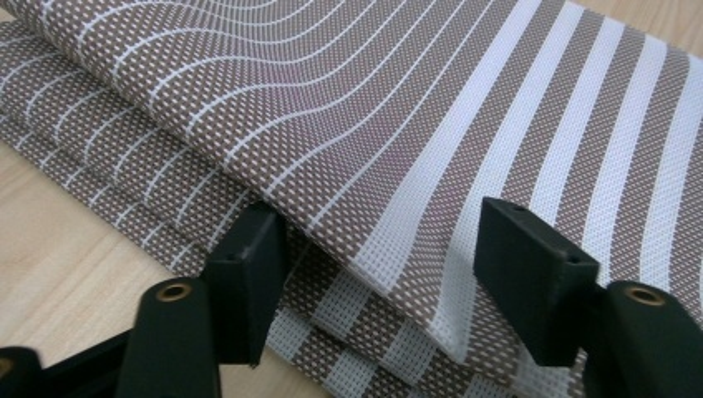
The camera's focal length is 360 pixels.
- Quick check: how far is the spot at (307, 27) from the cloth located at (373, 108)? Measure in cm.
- About 6.1 cm, straight-line.
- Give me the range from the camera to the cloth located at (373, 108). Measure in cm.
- The depth is 14.6 cm.
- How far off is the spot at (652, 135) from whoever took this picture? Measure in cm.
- Depth: 16.0 cm.
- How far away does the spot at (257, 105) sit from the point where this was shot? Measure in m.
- It's about 0.090 m away.
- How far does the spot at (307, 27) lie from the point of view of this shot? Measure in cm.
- Estimated at 17.2 cm.
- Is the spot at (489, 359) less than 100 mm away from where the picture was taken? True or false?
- True.
